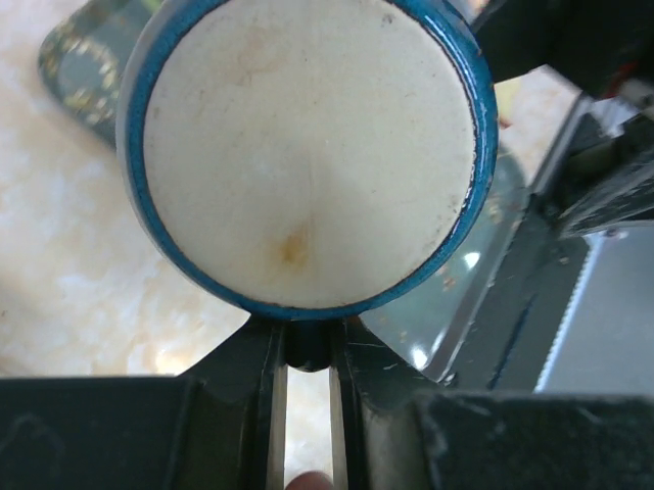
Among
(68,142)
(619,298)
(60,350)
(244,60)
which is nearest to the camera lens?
(244,60)

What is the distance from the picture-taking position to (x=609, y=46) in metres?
0.20

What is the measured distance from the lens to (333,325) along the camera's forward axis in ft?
0.37

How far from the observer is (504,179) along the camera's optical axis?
538 mm

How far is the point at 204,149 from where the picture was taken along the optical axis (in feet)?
0.29

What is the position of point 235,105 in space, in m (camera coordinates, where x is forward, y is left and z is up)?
(0.087, 0.018, 0.028)

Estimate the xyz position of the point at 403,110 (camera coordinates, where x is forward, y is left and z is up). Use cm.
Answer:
(9.0, -1.5, 2.7)

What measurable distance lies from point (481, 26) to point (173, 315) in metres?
0.29

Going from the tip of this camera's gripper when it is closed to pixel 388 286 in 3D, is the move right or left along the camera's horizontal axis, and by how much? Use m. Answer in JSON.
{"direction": "right", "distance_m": 0.021}

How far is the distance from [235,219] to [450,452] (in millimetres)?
71

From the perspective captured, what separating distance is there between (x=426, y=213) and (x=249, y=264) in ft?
0.13

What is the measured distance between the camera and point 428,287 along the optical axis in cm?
46.1

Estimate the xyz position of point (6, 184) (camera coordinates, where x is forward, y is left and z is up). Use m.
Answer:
(0.305, 0.231, 0.044)

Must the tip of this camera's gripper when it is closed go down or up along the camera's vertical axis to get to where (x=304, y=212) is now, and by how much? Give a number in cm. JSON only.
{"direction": "up", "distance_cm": 2.6}

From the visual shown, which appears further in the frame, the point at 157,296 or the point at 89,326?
the point at 157,296

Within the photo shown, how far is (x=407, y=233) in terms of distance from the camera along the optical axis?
9.8cm

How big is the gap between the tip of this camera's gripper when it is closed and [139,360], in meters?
0.24

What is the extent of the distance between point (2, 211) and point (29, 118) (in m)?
0.07

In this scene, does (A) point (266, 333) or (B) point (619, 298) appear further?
(B) point (619, 298)

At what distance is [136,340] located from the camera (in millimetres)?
330

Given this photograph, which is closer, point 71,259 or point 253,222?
point 253,222

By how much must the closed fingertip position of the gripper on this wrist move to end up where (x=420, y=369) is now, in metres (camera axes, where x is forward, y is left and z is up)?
(0.293, -0.099, -0.104)

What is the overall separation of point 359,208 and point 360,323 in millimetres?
32

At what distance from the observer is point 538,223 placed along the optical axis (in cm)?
55.9

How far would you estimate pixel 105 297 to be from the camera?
32.4 cm

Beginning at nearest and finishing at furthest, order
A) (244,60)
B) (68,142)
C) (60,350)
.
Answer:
(244,60), (60,350), (68,142)

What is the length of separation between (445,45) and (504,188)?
487 millimetres
